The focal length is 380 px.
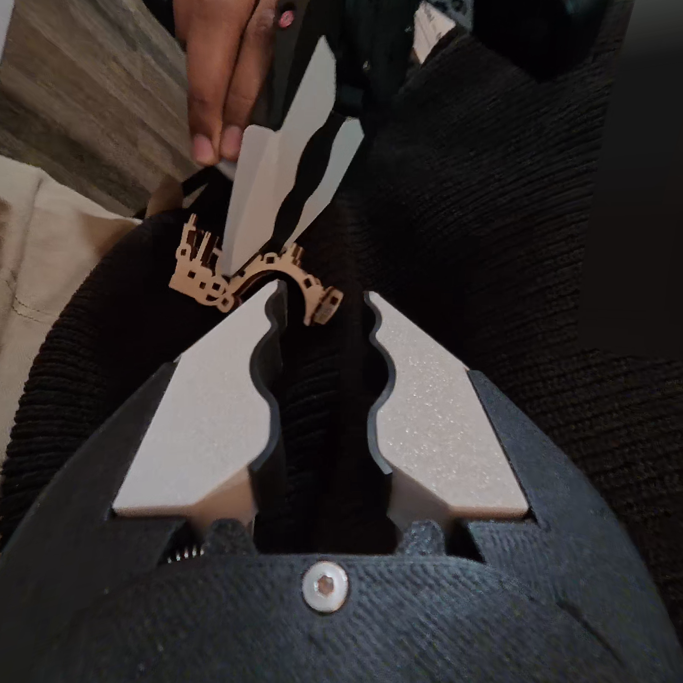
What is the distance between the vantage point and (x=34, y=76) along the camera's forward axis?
103.8 centimetres

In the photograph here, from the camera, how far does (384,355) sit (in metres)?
0.100

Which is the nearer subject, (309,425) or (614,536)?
(614,536)

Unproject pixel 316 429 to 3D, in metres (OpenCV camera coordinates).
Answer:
(-0.010, 0.036, 0.158)

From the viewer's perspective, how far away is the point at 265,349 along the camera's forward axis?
10.1 centimetres

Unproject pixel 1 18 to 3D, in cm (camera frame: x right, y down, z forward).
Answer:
(-13.5, -12.8, 14.2)

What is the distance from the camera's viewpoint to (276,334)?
106mm

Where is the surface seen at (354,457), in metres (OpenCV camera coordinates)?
(0.005, 0.048, 0.158)

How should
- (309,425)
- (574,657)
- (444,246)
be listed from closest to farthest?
1. (574,657)
2. (309,425)
3. (444,246)

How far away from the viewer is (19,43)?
1.031 metres

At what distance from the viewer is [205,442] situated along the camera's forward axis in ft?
0.245

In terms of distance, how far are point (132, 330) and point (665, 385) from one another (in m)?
0.222

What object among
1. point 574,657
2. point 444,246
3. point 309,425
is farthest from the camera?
point 444,246

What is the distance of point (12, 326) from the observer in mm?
180

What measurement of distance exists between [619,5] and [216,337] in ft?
0.835

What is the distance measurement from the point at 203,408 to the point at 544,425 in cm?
13.2

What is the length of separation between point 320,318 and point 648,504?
0.133m

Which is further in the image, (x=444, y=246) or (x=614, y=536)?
(x=444, y=246)

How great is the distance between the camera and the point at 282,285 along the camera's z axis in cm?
13.3

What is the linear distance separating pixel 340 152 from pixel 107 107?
60.25 inches

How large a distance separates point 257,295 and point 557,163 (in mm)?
160

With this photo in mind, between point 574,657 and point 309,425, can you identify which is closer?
point 574,657

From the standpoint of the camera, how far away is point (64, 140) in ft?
3.468
